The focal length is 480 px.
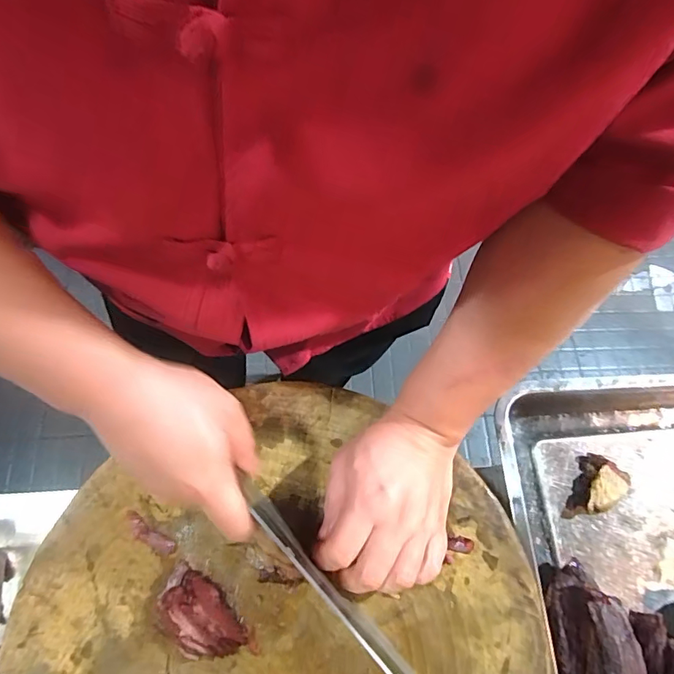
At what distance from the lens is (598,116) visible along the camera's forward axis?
21.5 centimetres

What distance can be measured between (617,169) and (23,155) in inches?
11.17

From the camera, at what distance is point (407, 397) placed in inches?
14.72

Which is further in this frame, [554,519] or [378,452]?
[554,519]

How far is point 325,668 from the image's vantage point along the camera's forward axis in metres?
0.36

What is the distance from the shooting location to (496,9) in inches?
6.58

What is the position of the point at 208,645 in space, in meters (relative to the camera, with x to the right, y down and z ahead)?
(-0.097, 0.233, 0.357)

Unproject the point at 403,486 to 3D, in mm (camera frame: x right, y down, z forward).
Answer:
(49, 110, 351)

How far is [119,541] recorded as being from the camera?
15.35 inches

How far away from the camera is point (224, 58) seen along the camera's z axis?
7.10 inches

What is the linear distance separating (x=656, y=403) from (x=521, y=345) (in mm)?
331

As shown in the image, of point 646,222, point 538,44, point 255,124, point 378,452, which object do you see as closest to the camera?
point 538,44

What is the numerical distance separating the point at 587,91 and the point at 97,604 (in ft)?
1.50

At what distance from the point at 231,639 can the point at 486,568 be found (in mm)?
209

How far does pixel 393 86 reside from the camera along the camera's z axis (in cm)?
19.4

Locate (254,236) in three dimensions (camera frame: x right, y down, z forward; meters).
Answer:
(-0.044, -0.053, 0.260)

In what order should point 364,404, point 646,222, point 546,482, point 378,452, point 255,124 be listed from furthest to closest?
point 546,482 > point 364,404 > point 378,452 > point 646,222 > point 255,124

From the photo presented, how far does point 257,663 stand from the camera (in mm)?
364

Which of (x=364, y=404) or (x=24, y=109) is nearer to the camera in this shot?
(x=24, y=109)

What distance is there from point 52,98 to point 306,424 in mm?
306

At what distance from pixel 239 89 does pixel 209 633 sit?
36.4 cm

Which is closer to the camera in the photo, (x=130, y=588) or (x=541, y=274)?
(x=541, y=274)

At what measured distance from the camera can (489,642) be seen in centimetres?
36.5
